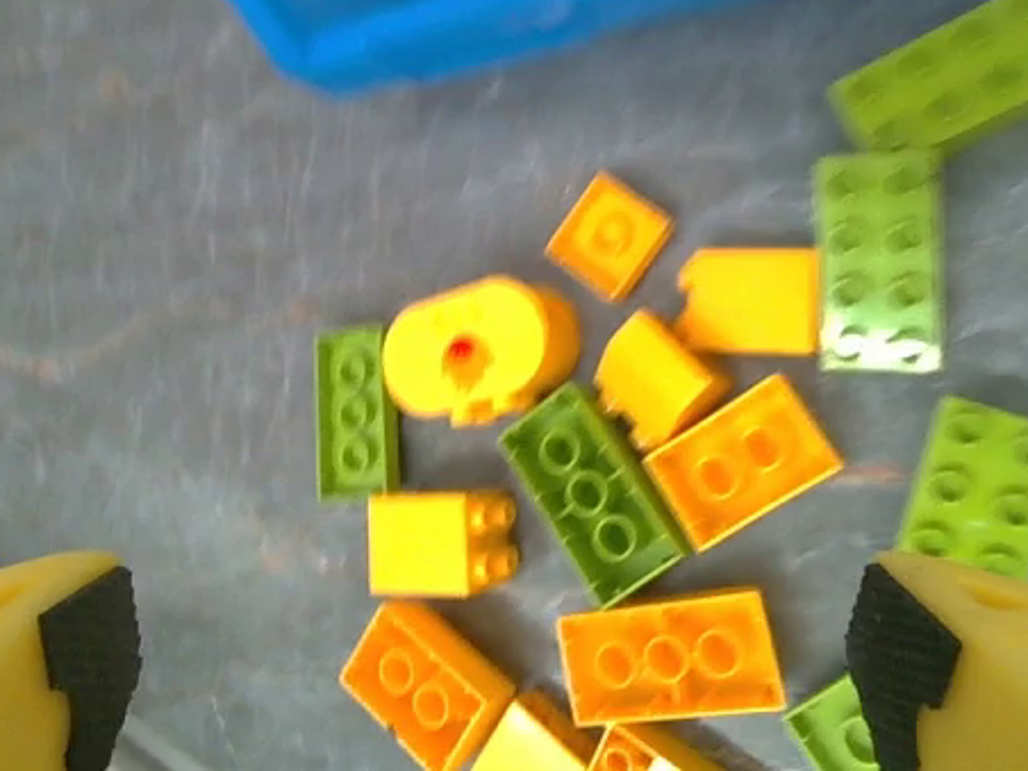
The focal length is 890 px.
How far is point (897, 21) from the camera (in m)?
0.283
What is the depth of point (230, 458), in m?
0.379
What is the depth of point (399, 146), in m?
0.365
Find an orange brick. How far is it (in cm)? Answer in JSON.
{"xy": [672, 653], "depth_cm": 26.3}
